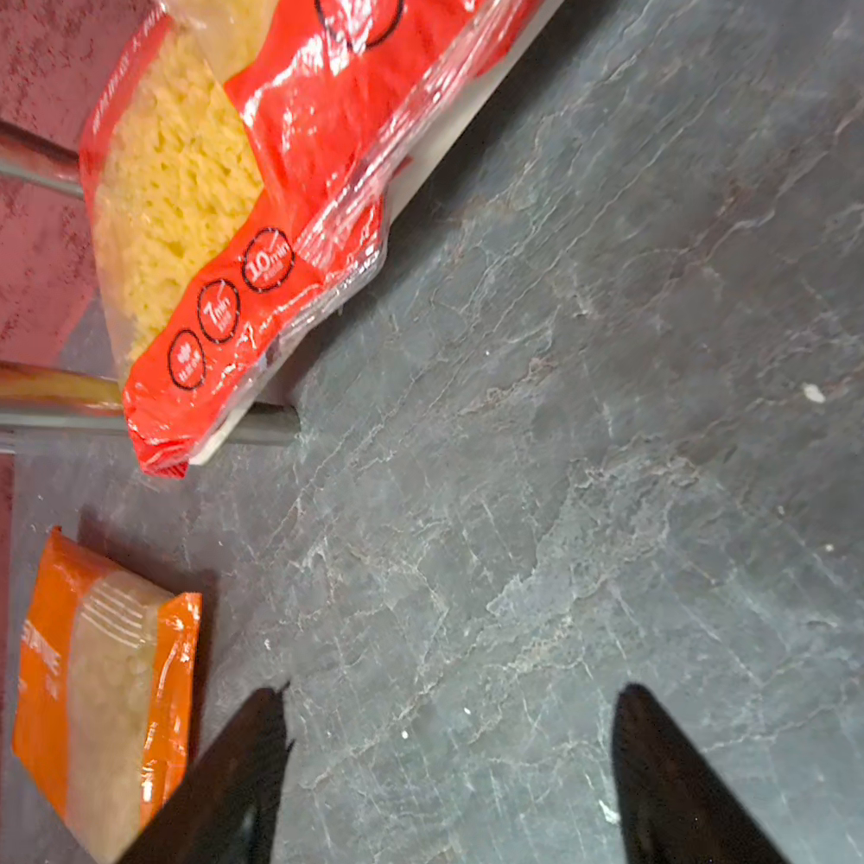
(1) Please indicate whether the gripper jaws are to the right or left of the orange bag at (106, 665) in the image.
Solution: right
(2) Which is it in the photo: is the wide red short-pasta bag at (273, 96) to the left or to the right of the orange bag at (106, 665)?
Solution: right
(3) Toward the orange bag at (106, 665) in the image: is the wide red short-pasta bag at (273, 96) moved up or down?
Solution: down
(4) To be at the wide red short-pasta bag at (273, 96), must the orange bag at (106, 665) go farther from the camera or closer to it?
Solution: closer
